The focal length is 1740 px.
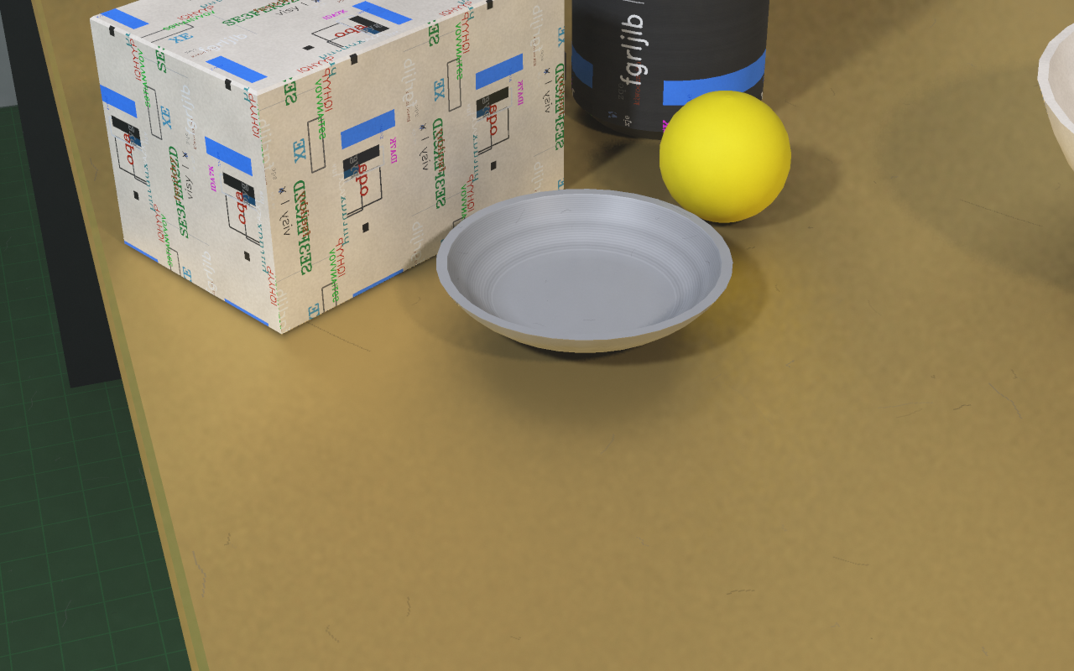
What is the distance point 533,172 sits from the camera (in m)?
0.54

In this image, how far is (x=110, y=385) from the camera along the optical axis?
183.1 cm

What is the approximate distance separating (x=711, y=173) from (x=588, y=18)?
0.286ft

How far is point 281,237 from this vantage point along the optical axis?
0.47 meters

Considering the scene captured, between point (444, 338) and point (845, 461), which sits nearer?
point (845, 461)

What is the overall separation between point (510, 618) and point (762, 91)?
0.871ft

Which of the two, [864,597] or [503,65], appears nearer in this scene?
[864,597]

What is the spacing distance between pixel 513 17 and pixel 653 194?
8.0 centimetres

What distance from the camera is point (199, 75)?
0.46m

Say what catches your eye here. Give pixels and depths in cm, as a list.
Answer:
- box [322,135]: 46.5 cm

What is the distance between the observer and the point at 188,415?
1.480ft

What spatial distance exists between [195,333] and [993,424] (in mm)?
217

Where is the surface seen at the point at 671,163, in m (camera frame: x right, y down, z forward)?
(0.040, -0.051, 0.518)

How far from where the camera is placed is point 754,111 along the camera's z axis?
513 millimetres

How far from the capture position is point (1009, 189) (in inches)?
21.71

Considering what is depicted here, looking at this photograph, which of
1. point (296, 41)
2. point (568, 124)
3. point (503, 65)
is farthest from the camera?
point (568, 124)

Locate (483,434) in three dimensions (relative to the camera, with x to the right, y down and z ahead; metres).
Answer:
(-0.014, 0.025, 0.443)

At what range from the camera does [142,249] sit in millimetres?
518
